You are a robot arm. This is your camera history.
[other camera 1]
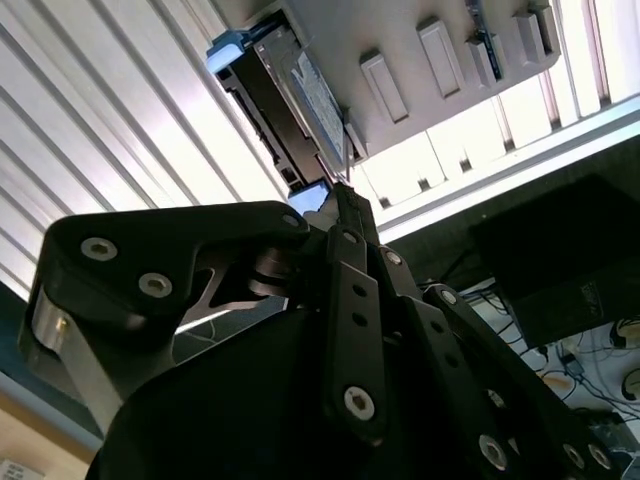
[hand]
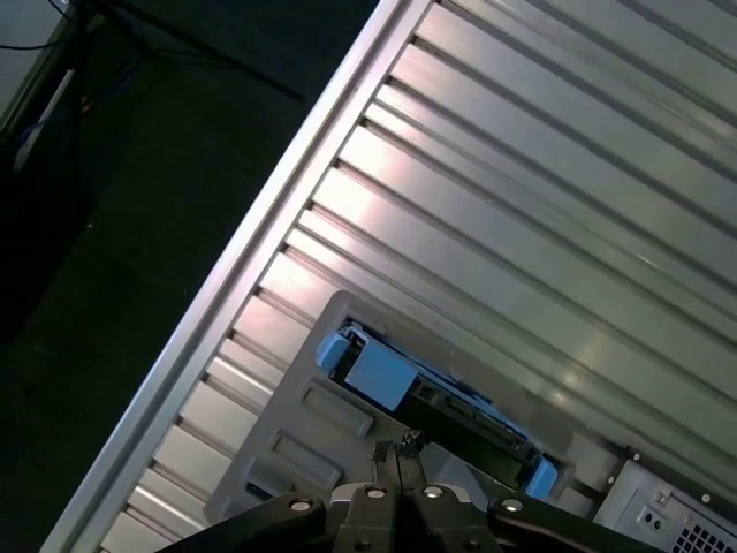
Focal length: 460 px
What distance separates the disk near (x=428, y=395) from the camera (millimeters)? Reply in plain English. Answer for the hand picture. From the lens, the disk near (x=428, y=395) is about 206 millimeters away.
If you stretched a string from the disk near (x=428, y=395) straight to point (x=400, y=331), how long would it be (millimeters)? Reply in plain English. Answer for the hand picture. Measured in 3D, the distance from the disk near (x=428, y=395) to point (x=400, y=331) is 148 millimeters.
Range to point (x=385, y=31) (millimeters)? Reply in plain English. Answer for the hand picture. Relative to the camera, point (x=385, y=31) sits at a depth of 367 millimeters.
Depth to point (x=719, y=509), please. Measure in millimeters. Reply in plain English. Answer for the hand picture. From the lens, point (x=719, y=509) is about 264 millimeters away.
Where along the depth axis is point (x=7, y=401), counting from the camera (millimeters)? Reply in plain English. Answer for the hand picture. The camera sees point (x=7, y=401) at a depth of 1144 millimeters.
